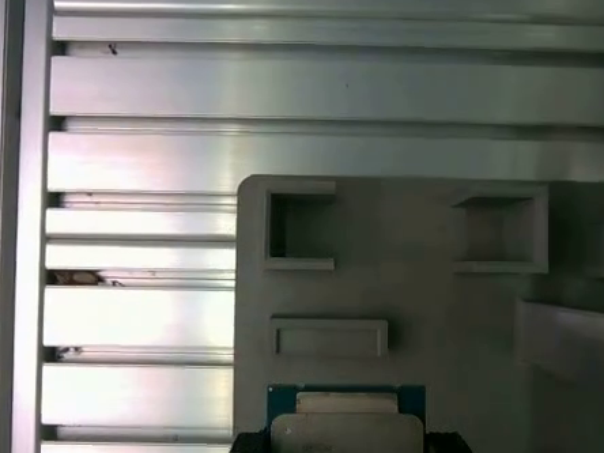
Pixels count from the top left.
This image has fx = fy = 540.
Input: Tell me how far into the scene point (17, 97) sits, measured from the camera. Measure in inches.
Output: About 11.3in from the camera.
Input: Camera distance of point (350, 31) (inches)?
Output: Its depth is about 11.2in.
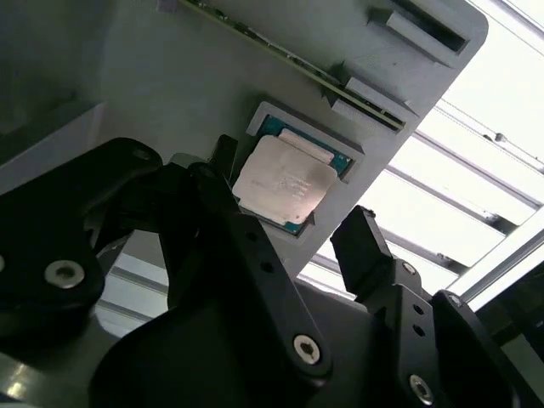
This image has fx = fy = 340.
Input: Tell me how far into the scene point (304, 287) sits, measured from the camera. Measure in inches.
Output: About 3.4in from the camera.
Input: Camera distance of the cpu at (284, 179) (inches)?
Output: Its depth is about 6.6in.
